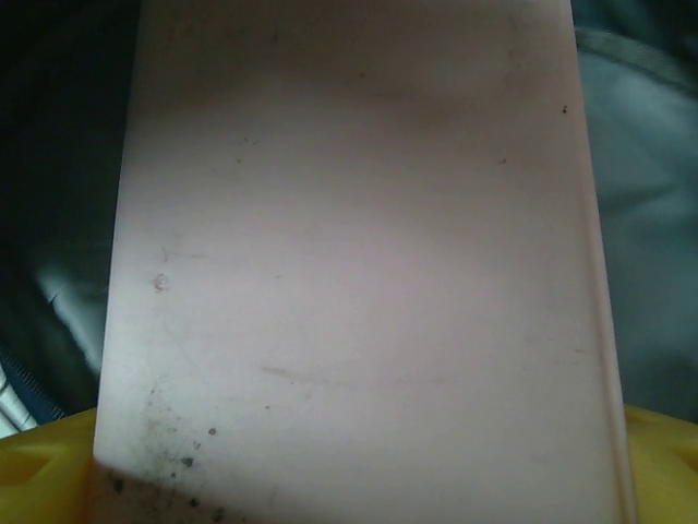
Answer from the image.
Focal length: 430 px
Prompt: Measure the straight-line distance from point (262, 390) to point (163, 123). Give it in cm. Roughly is fine.
Response: About 5 centimetres.

Prompt: depth from camera for point (315, 373)
Give it in cm. Roughly is fine.
Response: It's roughly 6 centimetres from the lens.

Prompt: Point (163, 123) — depth? Give it in cm. Roughly is fine.
Response: The camera is 8 centimetres from point (163, 123).

Prompt: What distance separates point (383, 461) from the camera? Give it in cm. Roughly is fine.
Response: Roughly 6 centimetres from the viewpoint.

Prompt: What is the Euclidean distance between point (327, 120) and point (441, 97)? Give it in cm. Roughly is fine.
Response: It's about 2 centimetres.

